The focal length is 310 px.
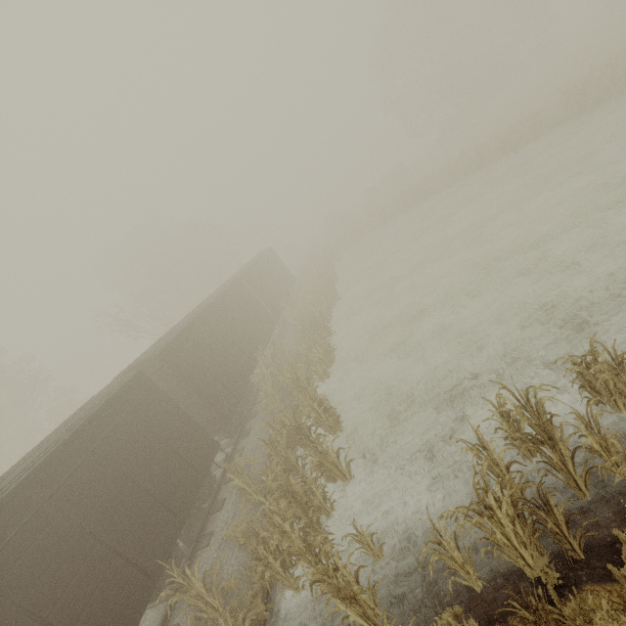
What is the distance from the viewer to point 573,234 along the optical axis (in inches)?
444

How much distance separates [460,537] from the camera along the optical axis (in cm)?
569

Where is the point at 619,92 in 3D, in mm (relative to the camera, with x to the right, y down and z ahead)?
(17053, -12266, 17406)

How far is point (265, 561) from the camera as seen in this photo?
21.3 ft

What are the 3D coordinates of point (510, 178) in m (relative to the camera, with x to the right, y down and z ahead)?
(12.19, -8.32, 19.36)

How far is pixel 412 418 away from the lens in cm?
906

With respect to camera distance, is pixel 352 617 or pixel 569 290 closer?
pixel 352 617

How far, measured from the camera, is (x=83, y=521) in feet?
21.5

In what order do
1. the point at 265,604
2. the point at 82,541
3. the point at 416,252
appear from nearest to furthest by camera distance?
the point at 82,541 < the point at 265,604 < the point at 416,252

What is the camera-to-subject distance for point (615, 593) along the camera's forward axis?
397cm

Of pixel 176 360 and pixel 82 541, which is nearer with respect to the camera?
pixel 82 541

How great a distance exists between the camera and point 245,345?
15.3m

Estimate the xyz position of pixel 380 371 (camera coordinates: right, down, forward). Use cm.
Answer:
(261, 226, 1218)

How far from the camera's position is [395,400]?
10195 millimetres

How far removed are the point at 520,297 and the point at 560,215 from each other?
5350 millimetres

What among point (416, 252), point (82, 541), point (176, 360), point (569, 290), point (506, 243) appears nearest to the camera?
point (82, 541)

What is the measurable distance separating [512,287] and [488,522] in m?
9.13

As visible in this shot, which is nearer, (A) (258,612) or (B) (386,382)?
(A) (258,612)

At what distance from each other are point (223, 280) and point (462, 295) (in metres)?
30.7

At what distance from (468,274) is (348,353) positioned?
643 centimetres

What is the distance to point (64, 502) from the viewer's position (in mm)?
6473
